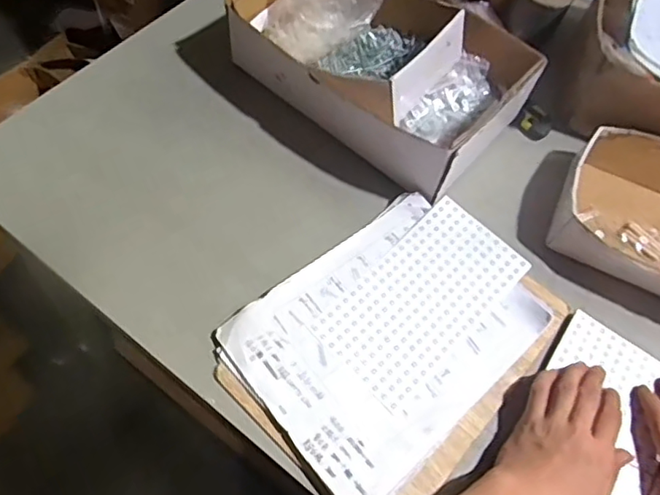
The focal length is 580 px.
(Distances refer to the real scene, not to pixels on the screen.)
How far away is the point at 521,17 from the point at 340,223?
50.0 centimetres

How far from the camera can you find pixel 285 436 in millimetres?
550

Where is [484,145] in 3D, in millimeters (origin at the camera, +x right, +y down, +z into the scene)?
(211, -141, 791)

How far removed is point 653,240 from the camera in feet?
2.329

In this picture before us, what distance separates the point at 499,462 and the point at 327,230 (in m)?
0.298

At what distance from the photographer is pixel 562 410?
55.8cm

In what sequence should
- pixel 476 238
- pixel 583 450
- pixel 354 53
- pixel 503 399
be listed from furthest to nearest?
pixel 354 53
pixel 476 238
pixel 503 399
pixel 583 450

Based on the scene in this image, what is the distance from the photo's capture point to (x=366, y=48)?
748 mm

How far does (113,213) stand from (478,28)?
51.8cm

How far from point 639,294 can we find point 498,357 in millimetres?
195

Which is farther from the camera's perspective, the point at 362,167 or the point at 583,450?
the point at 362,167

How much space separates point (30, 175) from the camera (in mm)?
642

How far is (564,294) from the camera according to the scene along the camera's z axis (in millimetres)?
665

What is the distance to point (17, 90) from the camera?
118.6 cm

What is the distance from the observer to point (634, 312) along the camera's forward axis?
66.9cm

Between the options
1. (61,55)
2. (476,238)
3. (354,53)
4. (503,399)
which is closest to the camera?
(503,399)

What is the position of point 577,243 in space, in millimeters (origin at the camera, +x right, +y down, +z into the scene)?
(277, -5, 662)

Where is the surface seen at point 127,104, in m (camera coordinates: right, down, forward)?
(-0.259, -0.183, 0.714)

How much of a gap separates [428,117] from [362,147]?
88 mm

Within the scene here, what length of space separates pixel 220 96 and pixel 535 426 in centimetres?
53.9

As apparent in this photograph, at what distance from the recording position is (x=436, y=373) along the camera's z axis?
59.9 centimetres

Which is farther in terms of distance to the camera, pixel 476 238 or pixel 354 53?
pixel 354 53
